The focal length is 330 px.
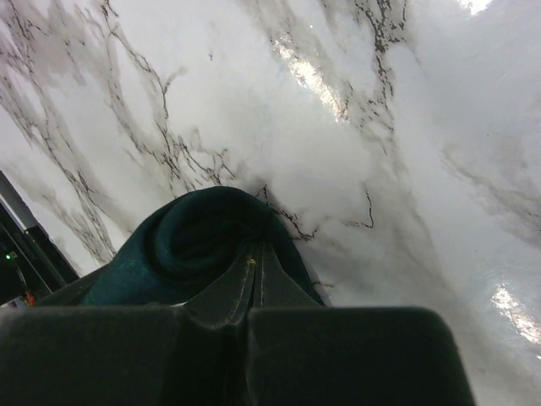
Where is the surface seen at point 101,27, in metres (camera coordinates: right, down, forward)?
(-0.084, -0.087, 0.161)

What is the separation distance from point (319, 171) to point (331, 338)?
0.329 feet

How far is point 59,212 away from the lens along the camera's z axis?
10.19 inches

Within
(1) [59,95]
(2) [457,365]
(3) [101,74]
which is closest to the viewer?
(2) [457,365]

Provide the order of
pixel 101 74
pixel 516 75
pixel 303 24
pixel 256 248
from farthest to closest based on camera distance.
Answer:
pixel 101 74 → pixel 256 248 → pixel 303 24 → pixel 516 75

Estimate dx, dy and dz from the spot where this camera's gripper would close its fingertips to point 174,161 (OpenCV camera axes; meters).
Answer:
(-0.044, -0.041, 0.019)

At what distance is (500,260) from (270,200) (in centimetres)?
8.7

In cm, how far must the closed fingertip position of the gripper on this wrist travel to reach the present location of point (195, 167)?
5.1

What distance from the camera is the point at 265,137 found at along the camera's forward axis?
0.442 ft

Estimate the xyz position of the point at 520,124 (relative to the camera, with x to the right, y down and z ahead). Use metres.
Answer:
(0.068, -0.022, 0.090)

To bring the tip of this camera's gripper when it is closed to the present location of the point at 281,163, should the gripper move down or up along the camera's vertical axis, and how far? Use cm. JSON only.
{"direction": "up", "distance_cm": 3.6}

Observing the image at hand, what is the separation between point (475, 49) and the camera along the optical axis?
0.294 ft

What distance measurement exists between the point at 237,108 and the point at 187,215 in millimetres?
49

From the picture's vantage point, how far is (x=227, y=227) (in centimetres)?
13.4

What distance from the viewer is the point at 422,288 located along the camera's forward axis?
12.3 centimetres

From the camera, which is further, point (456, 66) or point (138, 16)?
point (138, 16)

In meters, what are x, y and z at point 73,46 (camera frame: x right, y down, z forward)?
(-0.107, -0.085, 0.177)

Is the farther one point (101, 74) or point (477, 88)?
point (101, 74)

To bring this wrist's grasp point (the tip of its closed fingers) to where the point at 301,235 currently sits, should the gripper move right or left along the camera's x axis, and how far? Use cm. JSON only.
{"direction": "right", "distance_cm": 1.8}

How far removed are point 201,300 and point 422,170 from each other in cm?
8.0

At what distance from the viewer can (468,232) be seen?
0.108 metres

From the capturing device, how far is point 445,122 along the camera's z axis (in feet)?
0.327

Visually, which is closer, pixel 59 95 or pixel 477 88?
pixel 477 88

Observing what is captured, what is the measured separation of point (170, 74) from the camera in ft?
0.487

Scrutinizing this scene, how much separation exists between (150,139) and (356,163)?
0.109 meters

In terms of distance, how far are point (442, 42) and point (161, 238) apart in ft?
0.337

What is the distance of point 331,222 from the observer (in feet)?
0.438
